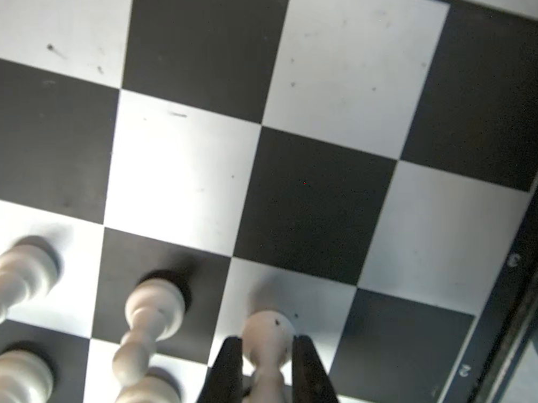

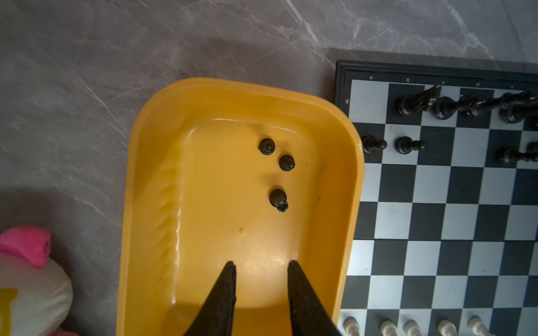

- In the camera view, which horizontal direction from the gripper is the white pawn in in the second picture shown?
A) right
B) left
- A
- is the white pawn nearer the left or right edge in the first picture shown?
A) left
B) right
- A
